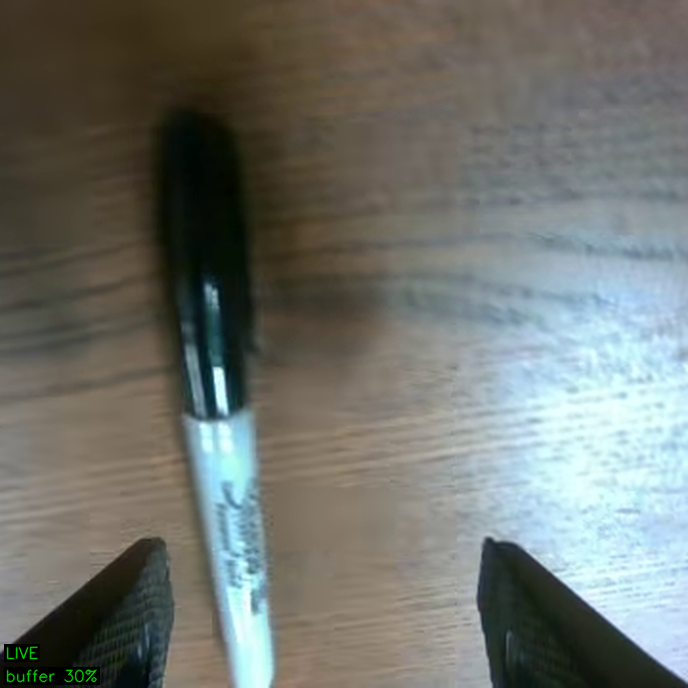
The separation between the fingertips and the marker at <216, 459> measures 3.9 centimeters.
